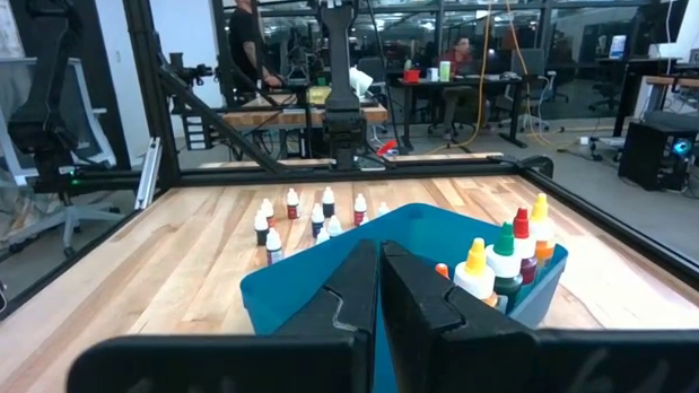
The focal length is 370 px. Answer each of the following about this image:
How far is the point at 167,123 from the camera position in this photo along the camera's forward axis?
0.74 metres

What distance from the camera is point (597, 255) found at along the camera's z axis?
45.3 cm

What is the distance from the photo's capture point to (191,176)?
31.05 inches

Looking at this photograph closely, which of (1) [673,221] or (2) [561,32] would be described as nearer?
(1) [673,221]

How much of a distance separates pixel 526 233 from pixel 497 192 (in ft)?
1.34

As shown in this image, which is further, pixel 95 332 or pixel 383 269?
pixel 95 332

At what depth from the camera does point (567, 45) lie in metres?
3.89

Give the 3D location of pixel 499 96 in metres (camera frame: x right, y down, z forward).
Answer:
(1.605, -1.068, 3.930)

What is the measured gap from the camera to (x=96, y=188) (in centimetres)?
79.7

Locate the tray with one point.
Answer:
(329, 279)

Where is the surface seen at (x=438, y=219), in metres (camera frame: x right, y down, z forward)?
(0.106, 0.028, 0.441)

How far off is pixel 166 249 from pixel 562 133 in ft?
15.81

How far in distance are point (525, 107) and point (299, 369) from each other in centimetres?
463.7

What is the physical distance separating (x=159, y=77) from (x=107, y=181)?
0.878 feet

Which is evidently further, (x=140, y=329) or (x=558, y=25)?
(x=558, y=25)

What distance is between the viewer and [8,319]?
1.230ft

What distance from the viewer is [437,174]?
0.79 meters

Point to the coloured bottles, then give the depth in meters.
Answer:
(503, 261), 0.272 meters

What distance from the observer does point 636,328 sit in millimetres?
331
